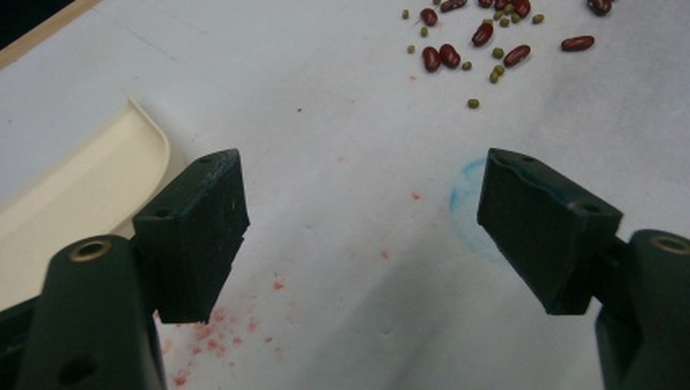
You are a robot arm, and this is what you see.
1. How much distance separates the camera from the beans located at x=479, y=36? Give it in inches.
7.3 inches
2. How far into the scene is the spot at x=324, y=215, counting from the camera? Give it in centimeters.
15.8 centimeters
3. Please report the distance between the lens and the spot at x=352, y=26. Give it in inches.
8.7 inches
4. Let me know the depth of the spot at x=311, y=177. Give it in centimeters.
17.0 centimeters
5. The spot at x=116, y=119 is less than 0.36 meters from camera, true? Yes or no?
yes
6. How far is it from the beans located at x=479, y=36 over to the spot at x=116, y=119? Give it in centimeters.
22.1 centimeters
